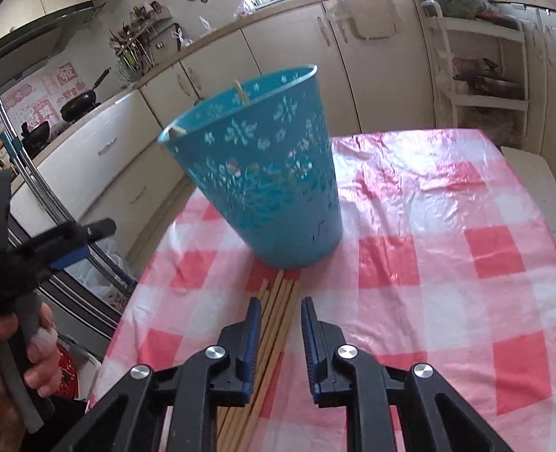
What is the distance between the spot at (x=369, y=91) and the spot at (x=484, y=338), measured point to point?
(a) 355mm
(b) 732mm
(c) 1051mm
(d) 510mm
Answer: c
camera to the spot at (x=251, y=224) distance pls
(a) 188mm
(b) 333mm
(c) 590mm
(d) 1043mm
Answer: a
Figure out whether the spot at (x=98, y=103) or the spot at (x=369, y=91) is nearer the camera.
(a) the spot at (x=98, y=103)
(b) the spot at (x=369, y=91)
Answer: b
